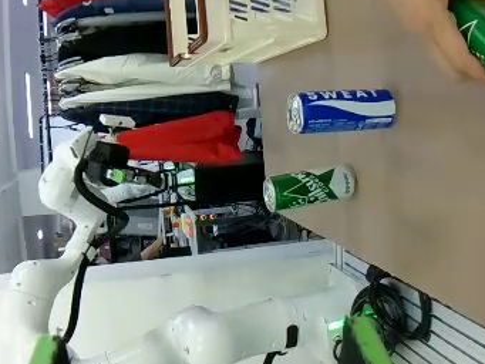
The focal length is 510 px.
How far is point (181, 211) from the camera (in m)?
3.448
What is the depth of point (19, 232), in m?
6.013
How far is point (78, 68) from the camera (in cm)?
194.5
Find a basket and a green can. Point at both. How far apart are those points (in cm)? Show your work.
Basket: pixel (243, 2), depth ≈ 75.2 cm
Green can: pixel (285, 191), depth ≈ 72.9 cm
Gap across the image ≈ 29.3 cm
Depth gap = 75.2 − 72.9 = 2.3 cm
Straight-line distance = √(gap across the image² + depth gap²) = √(29.3² + 2.3²) = 29.4 cm
